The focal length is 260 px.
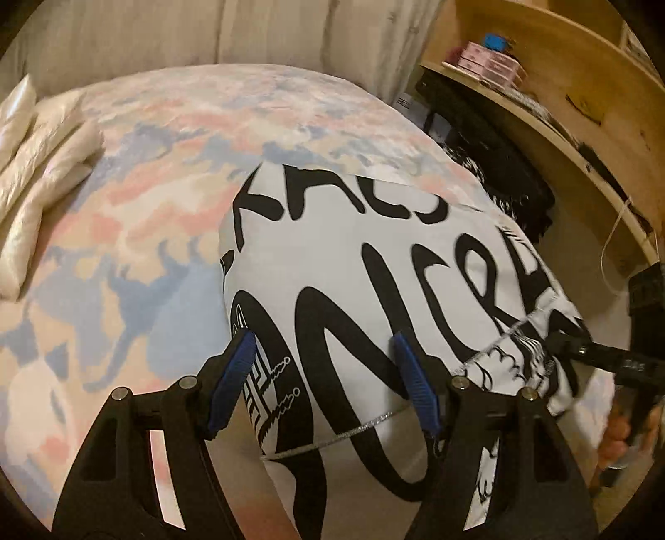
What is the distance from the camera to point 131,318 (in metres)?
0.176

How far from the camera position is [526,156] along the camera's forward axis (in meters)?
0.758

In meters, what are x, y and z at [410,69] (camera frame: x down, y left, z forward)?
(-1.059, -0.463, 1.041)

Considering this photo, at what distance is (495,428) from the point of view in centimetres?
6.0

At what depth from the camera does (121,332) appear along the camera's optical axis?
16.5cm

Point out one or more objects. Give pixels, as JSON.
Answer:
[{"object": "wooden shelf", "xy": [561, 104]}, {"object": "pastel patterned bed", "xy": [146, 187]}, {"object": "large white garment", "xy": [374, 249]}]

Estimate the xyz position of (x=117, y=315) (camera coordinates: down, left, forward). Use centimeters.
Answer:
(4.6, 18.8, 17.2)

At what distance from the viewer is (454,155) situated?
97.8cm

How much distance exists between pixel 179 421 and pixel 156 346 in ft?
0.499

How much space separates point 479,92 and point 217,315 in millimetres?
1213

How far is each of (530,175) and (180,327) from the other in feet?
3.542

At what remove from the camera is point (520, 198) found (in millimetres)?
744

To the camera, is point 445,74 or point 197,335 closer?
point 197,335

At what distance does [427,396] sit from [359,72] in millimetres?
1459

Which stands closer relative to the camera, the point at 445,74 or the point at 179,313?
the point at 179,313

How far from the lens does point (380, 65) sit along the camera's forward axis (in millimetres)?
1027

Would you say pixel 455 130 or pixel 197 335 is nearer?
pixel 197 335

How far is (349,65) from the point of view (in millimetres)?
1055
